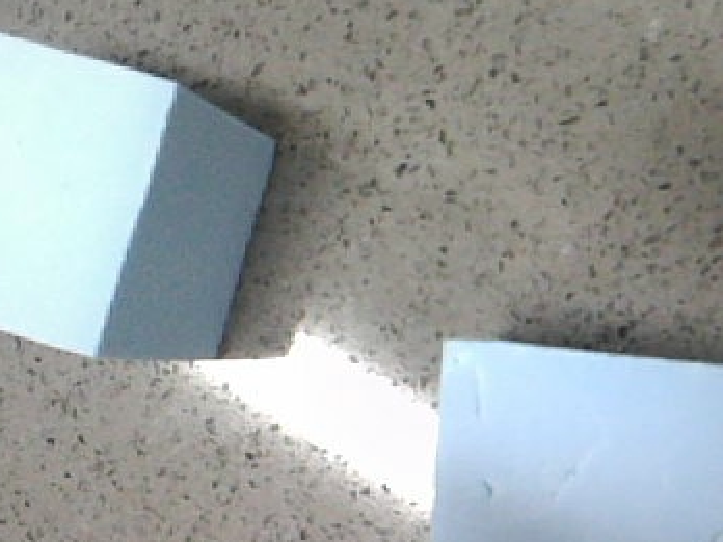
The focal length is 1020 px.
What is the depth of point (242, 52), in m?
0.264
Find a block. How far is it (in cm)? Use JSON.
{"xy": [67, 202], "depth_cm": 21.0}
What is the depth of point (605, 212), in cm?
24.6
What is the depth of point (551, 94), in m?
0.249
